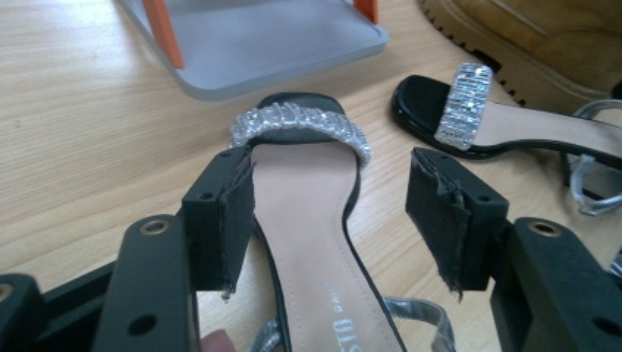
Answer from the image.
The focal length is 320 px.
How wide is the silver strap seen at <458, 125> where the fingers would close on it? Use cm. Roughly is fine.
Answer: ~3 cm
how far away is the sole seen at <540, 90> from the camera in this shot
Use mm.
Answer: ~346 mm
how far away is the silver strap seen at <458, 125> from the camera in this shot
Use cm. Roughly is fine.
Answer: ~27 cm
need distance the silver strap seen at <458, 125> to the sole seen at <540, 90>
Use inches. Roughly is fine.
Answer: ~6 in
